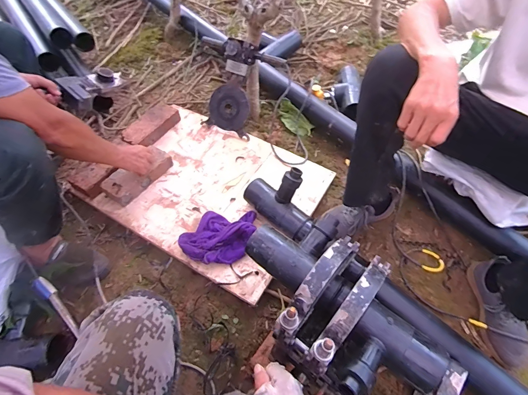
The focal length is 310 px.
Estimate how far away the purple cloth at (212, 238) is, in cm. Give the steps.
Edge pixels: (178, 237), (250, 237)
Real size ≈ 21.3 cm
Size in the image = 250 − 178 = 72 px
Depth = focal length × real size ÷ size in the image = 310 × 21.3 ÷ 72 = 91.7 cm
